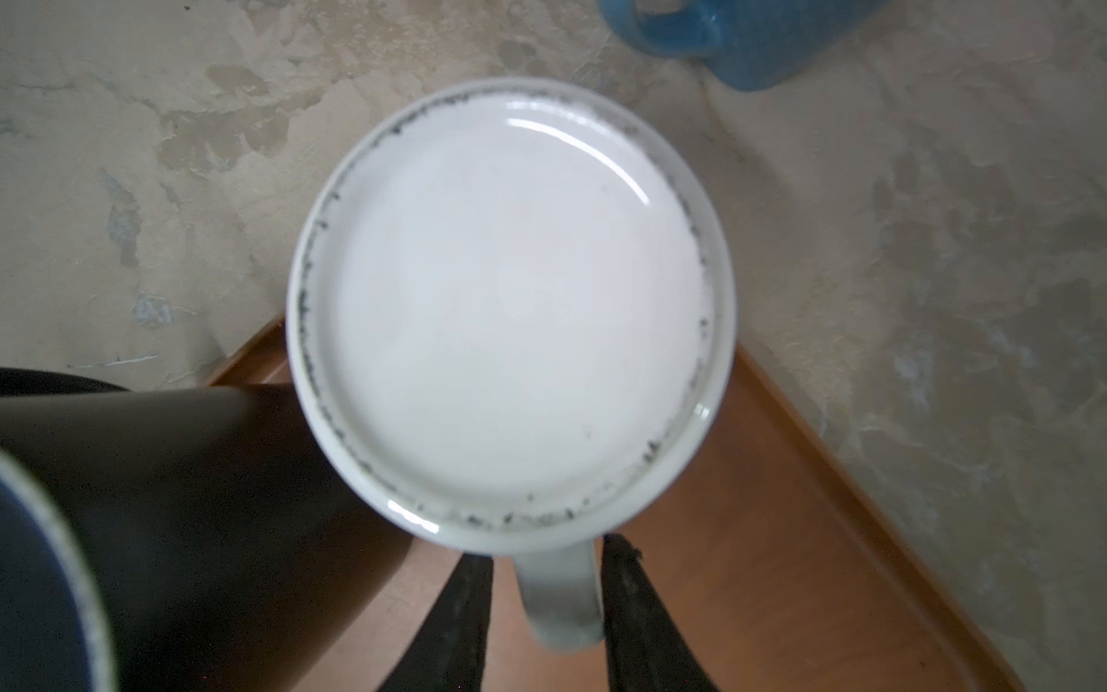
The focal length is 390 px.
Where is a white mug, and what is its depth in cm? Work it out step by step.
Pixel: (509, 300)
Endpoints: (401, 527), (620, 107)
Size in pixels = sqrt((620 - 401)**2 + (527 - 107)**2) = 474 px
True size ~ 7.7 cm
Depth = focal length * true size / size in pixels = 390 * 7.7 / 474 = 6.3 cm
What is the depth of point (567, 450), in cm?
6.5
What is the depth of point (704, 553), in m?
0.14
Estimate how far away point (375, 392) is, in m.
0.07
